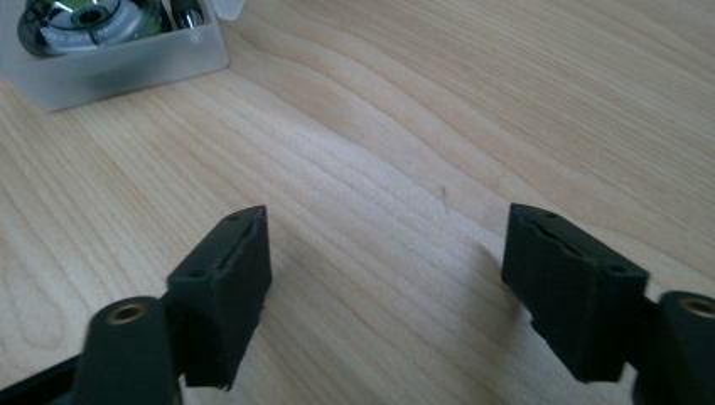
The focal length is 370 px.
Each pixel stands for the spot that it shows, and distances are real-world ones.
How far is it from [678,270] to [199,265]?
0.131 metres

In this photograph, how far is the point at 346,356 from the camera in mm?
96

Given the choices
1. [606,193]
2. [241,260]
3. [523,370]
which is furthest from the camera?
[606,193]

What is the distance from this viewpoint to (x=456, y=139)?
129 mm

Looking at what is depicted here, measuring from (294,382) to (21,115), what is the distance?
138 millimetres

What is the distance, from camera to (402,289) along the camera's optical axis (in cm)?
10.5

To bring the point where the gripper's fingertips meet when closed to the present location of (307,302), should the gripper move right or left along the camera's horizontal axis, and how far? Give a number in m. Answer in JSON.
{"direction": "left", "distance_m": 0.023}

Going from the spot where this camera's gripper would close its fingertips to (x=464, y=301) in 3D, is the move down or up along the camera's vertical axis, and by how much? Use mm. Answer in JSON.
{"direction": "down", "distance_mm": 21}

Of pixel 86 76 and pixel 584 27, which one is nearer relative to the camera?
pixel 86 76

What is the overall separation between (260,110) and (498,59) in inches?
3.82

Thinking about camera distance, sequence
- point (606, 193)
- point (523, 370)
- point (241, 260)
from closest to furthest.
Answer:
point (241, 260)
point (523, 370)
point (606, 193)

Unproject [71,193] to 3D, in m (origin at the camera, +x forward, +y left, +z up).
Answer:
(0.118, 0.093, 0.003)

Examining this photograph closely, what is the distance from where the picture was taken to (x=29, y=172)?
12.2 cm

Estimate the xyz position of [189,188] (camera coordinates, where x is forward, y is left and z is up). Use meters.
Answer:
(0.119, 0.055, 0.005)

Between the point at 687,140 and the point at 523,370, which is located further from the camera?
the point at 687,140

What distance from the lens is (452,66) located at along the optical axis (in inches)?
5.75

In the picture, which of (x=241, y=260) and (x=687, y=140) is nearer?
(x=241, y=260)

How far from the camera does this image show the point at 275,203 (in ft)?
0.384

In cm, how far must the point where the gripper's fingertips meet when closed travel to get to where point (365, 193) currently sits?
1.3

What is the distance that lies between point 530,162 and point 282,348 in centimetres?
9.9

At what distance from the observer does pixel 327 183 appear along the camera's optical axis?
12.0cm

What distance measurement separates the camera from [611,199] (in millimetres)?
118

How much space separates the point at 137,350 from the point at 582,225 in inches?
4.74

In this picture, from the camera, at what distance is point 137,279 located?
10.5 centimetres

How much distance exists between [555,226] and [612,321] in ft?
0.068

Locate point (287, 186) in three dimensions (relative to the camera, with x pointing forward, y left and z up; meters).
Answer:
(0.120, 0.023, 0.005)

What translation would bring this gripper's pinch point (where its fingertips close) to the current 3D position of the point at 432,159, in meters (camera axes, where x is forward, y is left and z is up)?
(0.013, -0.017, 0.021)
